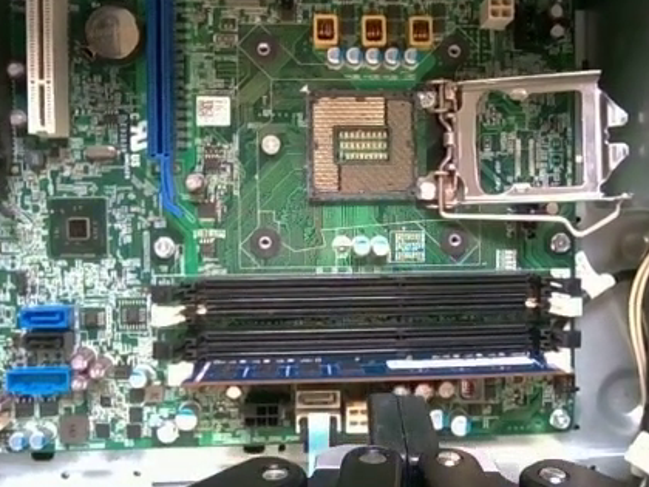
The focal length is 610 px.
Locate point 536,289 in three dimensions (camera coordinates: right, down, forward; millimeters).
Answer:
(83, 18, 235)

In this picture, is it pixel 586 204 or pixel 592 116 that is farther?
pixel 586 204

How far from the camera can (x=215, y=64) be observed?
23.5cm

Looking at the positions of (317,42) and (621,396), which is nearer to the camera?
(317,42)

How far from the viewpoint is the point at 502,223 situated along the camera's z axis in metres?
0.241

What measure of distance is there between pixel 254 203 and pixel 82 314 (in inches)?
3.11

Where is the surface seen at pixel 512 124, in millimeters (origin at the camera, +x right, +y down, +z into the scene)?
(75, -47, 239)

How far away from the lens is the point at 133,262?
0.786 ft

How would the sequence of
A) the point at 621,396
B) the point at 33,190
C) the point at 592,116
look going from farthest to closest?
the point at 621,396, the point at 33,190, the point at 592,116

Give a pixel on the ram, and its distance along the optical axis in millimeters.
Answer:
(368, 367), 225 millimeters

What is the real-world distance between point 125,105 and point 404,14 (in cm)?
11.3

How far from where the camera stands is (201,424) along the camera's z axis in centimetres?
24.4

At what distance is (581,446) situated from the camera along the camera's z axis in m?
0.257

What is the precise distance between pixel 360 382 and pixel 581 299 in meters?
0.094

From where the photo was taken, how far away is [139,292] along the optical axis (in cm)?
24.0

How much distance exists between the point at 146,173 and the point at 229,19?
0.222 feet

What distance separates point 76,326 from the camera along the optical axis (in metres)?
0.241

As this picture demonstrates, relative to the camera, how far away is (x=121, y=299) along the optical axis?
0.788 ft
